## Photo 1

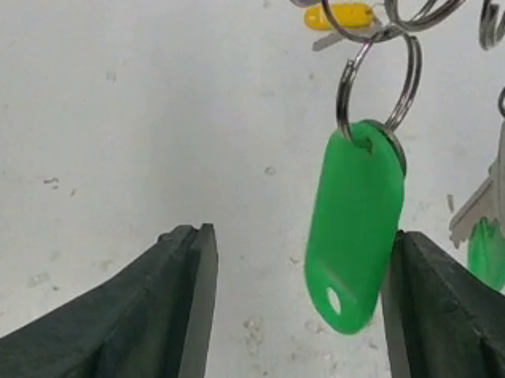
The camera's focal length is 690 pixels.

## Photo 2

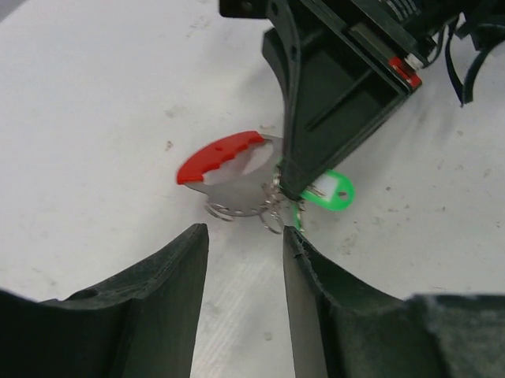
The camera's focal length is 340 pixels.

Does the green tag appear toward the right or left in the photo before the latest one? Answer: right
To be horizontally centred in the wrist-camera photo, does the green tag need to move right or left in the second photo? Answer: left
